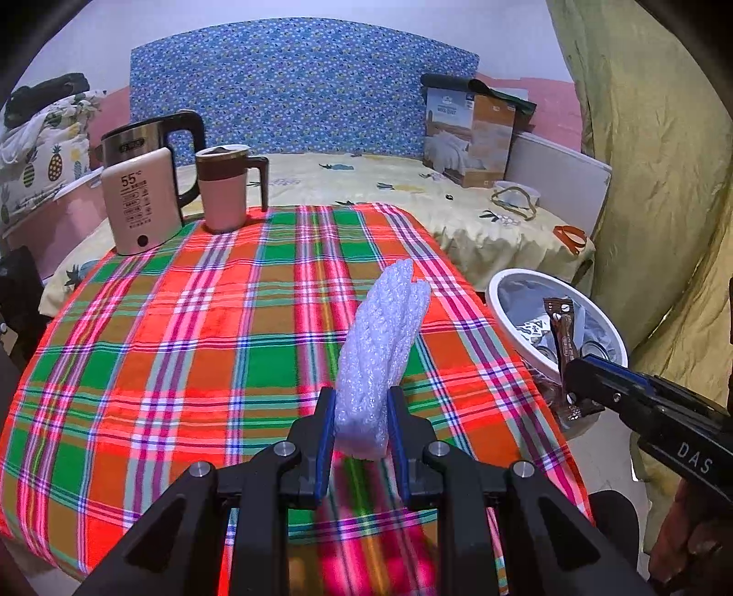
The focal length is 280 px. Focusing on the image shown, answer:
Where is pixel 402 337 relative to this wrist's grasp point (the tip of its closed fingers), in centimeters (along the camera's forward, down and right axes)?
(0.5, -2.7, 1.9)

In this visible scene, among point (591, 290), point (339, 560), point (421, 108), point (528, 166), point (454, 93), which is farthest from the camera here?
point (421, 108)

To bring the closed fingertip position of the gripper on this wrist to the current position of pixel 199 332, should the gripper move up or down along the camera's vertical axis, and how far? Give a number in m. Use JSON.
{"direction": "up", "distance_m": 0.024}

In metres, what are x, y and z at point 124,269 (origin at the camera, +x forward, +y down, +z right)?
(0.307, -0.079, -0.362)

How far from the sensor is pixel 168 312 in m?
0.253

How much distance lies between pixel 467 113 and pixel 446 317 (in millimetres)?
1230

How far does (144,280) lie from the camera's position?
0.290 m

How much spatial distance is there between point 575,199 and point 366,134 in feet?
3.674

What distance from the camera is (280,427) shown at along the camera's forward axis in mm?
183

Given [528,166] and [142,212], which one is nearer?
[142,212]

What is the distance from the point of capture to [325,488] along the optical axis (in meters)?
0.072

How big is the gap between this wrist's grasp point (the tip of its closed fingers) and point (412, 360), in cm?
12.2

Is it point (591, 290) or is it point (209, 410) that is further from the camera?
point (591, 290)

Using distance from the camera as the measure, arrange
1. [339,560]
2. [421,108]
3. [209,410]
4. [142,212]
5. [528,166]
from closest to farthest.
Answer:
[339,560]
[209,410]
[142,212]
[528,166]
[421,108]

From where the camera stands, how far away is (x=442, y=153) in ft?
4.144

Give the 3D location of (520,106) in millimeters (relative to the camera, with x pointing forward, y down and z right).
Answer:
(964, -1105, 809)

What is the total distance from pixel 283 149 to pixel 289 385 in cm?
144.8

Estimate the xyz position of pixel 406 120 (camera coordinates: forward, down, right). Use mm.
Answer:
(1287, -1130, 239)

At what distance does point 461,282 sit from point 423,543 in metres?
0.303

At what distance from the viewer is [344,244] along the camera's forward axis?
394mm

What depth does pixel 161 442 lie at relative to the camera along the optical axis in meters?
0.153

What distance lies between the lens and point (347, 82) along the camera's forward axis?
1.070 m

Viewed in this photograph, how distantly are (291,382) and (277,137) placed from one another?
4.746 ft

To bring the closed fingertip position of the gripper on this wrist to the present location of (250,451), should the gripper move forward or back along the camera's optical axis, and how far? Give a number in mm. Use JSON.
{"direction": "forward", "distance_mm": 34}

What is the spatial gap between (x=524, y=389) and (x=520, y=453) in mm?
69

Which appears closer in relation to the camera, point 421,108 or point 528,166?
point 528,166

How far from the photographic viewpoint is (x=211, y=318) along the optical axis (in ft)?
0.836
